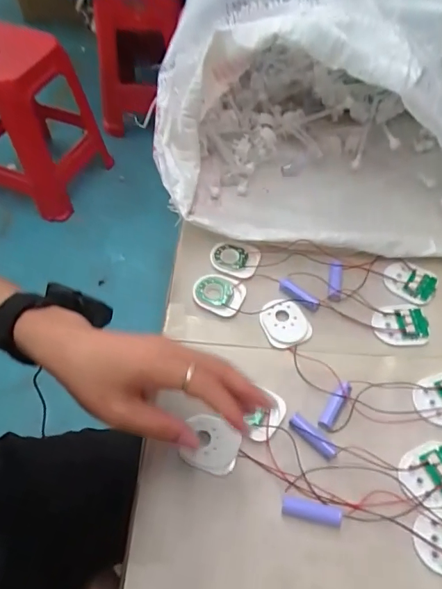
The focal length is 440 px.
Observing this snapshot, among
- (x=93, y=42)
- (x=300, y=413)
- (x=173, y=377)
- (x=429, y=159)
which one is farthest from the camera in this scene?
(x=93, y=42)

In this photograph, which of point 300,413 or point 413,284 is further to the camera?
point 413,284

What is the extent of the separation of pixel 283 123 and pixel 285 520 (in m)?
0.517

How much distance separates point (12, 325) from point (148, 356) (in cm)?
12.4

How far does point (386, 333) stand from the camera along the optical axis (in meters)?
0.477

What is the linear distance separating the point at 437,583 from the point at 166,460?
238 millimetres

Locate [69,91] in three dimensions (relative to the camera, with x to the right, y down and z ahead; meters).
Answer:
(-0.598, -0.801, 1.741)

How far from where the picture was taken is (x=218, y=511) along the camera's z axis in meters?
0.381

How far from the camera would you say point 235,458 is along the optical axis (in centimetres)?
40.1

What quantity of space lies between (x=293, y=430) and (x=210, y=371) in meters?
0.128

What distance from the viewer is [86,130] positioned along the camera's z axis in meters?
1.897

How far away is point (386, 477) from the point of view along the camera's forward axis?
0.383 metres

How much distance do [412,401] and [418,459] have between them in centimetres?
5.4

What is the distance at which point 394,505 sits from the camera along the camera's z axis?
1.234 ft

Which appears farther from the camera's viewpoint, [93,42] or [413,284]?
[93,42]

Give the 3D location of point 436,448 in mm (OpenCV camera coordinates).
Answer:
(197, 141, 404)

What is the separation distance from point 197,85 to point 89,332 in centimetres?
31.8

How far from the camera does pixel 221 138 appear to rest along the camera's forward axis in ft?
2.082

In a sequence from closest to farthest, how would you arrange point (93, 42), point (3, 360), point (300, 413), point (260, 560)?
point (260, 560), point (300, 413), point (3, 360), point (93, 42)

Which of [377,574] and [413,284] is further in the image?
[413,284]

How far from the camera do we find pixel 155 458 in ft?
1.308

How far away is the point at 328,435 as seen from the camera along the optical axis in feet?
1.346

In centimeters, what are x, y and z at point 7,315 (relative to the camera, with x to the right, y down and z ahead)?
(-17.5, 1.7, 36.4)
